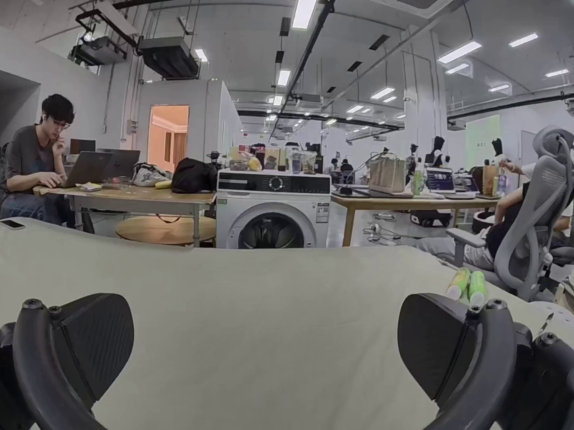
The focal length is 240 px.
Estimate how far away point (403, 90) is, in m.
6.42
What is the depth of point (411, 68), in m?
5.40
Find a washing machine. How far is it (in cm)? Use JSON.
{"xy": [269, 208], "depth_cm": 117.9}
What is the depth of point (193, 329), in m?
0.38
